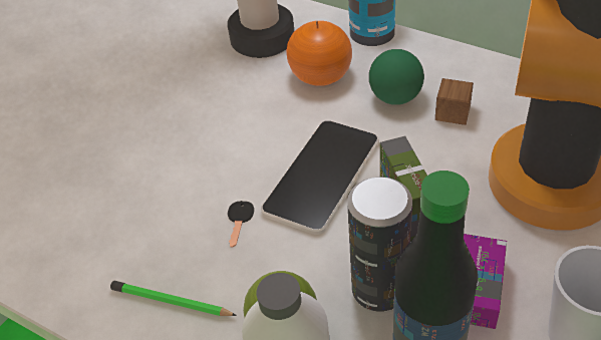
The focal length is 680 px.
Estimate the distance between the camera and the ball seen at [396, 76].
30.6 inches
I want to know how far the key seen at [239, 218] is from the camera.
28.3 inches
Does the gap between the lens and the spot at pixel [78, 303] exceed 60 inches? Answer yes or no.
no
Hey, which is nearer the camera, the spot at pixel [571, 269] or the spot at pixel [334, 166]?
the spot at pixel [571, 269]
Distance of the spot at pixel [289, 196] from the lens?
28.6 inches
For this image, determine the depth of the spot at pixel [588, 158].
25.2 inches
